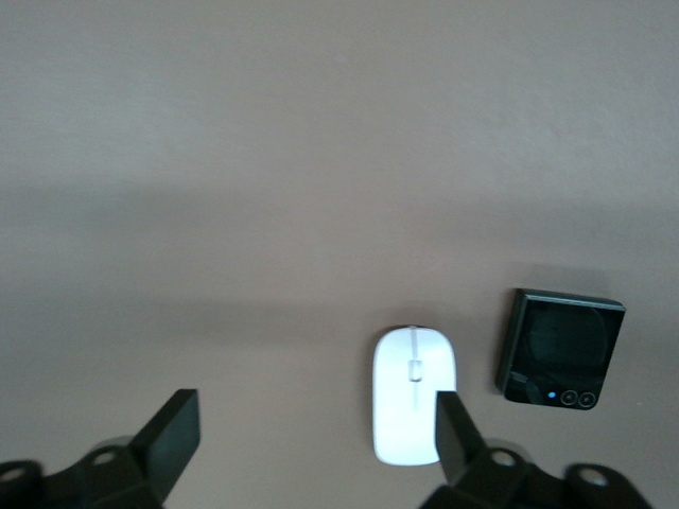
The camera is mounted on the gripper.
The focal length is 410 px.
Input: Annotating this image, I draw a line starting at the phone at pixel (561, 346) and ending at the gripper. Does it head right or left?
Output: left
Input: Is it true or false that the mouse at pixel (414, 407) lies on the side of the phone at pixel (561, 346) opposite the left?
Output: false
